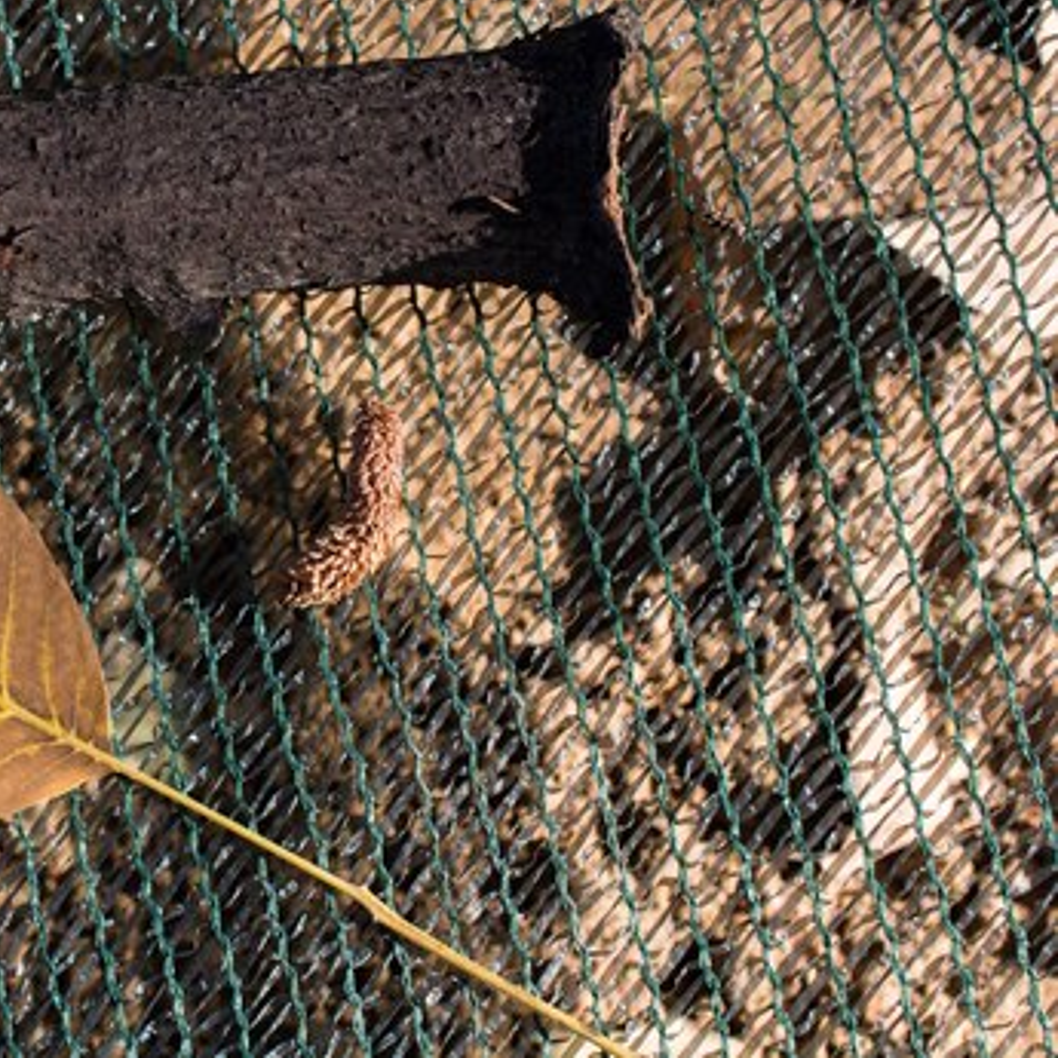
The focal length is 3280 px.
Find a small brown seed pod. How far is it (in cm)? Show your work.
Pixel: (357, 513)
Opposite edges: (320, 602), (397, 412)
Apparent size = sqrt((397 - 320)^2 + (602 - 412)^2) = 205 px
True size ≈ 2.9 cm
Distance = focal length * true size / apparent size = 3280 * 2.9 / 205 = 46.4 cm
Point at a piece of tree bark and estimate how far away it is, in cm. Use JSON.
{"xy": [50, 210], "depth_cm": 43.8}
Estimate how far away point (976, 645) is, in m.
0.47
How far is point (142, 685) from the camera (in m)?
0.47
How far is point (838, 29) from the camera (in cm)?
47.4
